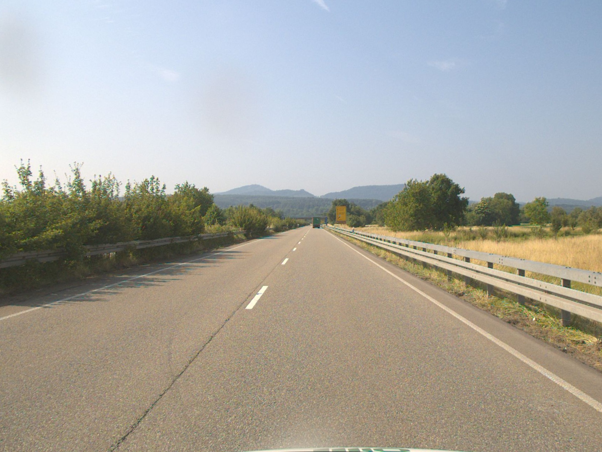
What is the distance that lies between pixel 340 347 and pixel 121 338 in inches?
113

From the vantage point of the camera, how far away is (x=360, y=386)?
5807 millimetres

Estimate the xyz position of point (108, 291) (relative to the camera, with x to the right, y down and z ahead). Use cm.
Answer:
(-418, 135, 1340)

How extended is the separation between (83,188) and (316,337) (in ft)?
42.2

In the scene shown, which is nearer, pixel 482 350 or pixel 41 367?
pixel 41 367

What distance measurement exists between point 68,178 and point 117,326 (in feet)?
35.5

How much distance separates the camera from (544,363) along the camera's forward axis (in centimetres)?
684

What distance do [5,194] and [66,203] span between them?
148 cm

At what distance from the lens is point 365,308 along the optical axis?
10970mm

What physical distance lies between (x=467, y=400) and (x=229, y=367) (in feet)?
8.34

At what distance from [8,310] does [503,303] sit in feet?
29.1

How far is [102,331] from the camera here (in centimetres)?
855

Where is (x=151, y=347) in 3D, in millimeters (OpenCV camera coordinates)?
(-1818, 1407, 7479)

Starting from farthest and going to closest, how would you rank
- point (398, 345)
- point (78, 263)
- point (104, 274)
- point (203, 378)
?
1. point (104, 274)
2. point (78, 263)
3. point (398, 345)
4. point (203, 378)

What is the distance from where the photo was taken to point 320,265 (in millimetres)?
22592

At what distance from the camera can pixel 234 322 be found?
945 centimetres

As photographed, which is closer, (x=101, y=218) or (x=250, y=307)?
(x=250, y=307)

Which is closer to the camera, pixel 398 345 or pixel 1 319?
pixel 398 345

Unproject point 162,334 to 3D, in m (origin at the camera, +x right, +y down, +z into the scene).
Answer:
(-1.89, 1.41, 8.41)

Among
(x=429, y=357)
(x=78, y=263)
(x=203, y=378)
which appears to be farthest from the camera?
(x=78, y=263)

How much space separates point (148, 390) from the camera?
18.5ft

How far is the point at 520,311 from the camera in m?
11.0

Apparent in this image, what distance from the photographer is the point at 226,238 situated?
45.8 m
